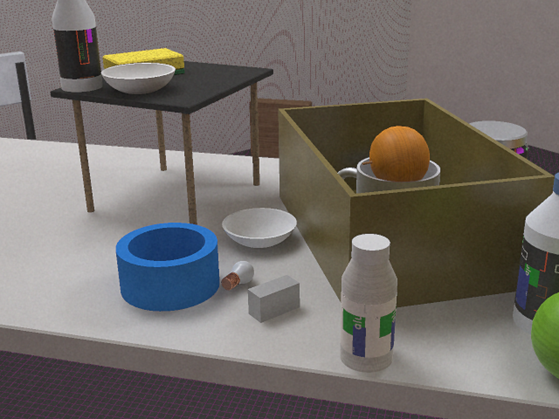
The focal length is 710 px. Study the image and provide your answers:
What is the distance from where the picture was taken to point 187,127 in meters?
0.794

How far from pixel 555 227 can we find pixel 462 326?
126 millimetres

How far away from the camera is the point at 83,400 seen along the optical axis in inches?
79.15

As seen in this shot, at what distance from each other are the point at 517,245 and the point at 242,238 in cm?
28.7

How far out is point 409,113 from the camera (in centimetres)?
92.8

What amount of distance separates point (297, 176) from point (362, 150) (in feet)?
0.481

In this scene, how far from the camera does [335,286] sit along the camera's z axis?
0.704 metres

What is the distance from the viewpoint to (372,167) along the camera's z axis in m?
0.738

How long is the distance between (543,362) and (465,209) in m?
0.158

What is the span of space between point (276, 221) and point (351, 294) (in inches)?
11.33

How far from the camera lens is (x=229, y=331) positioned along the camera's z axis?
64.9 centimetres

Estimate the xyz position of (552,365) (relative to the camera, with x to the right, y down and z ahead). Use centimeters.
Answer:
(21.3, 12.1, 55.1)

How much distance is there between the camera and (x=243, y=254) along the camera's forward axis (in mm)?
791

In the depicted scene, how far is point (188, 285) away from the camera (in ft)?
2.229

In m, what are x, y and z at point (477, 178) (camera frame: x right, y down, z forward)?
(0.224, -0.035, 0.803)

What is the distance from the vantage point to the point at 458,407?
1.867ft

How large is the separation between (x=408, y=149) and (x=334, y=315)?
0.596ft

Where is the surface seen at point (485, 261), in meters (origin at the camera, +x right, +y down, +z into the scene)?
(0.198, 0.050, 0.683)
